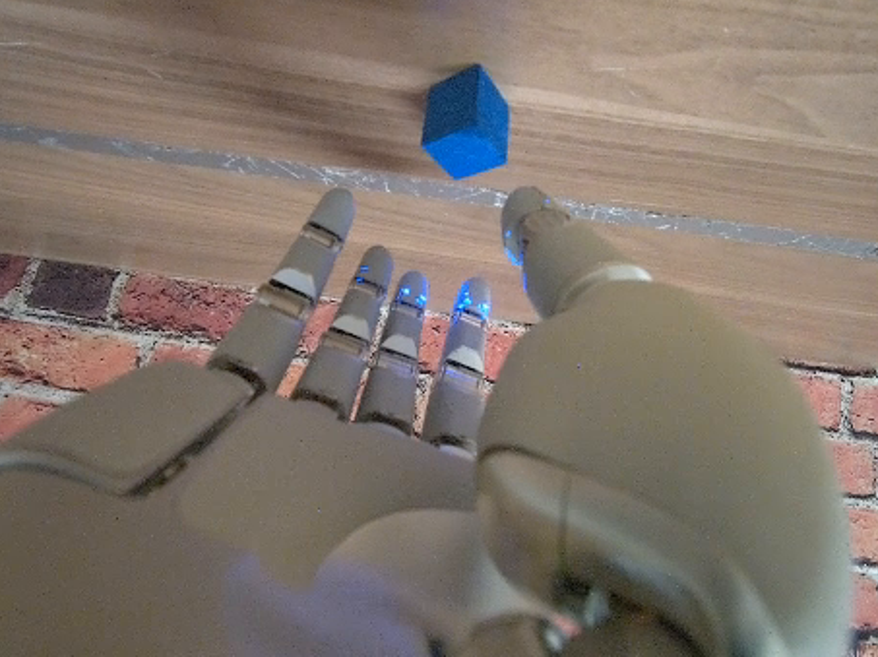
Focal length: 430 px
Judging by the image, how wide do you think the blue block is, in inches? Leave out the unit. 1.5
how far away is the blue block from the camera in this shot
Measure in inches. Leave out the unit. 6.3
